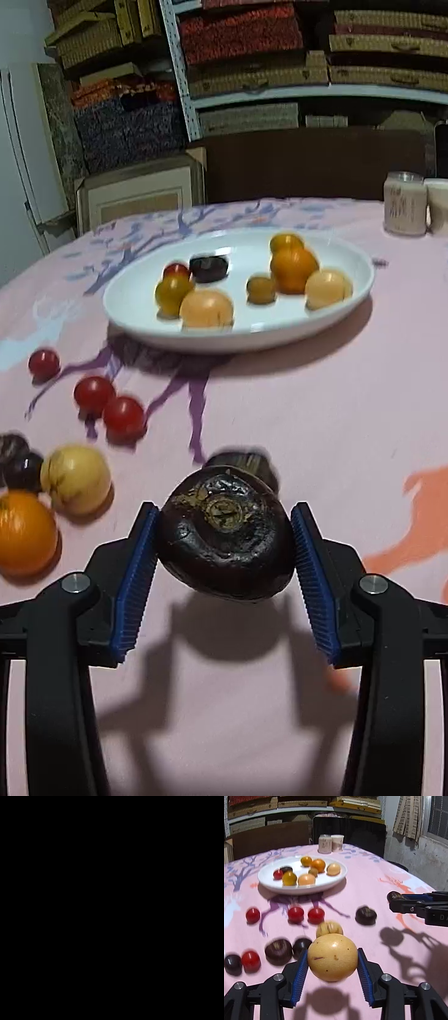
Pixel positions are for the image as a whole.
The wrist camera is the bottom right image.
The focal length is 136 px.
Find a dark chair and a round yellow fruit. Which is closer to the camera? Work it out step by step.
Dark chair: pixel (349, 833), depth ≈ 131.6 cm
Round yellow fruit: pixel (333, 957), depth ≈ 9.9 cm
Comparison: 9.9 < 131.6
Closer to the camera: round yellow fruit
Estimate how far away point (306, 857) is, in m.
0.421
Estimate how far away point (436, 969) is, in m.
0.171
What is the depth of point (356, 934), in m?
0.234
